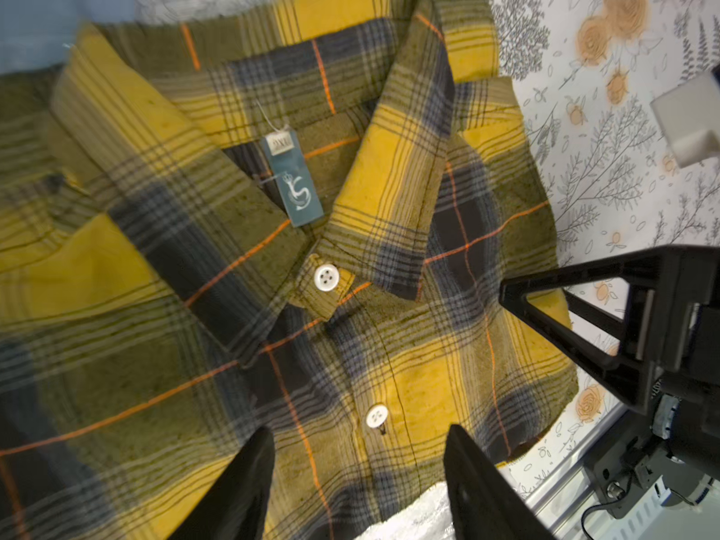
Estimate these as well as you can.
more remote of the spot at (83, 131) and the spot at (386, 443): spot at (386, 443)
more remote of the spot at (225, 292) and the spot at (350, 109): spot at (350, 109)
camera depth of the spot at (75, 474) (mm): 108
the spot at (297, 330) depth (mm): 141
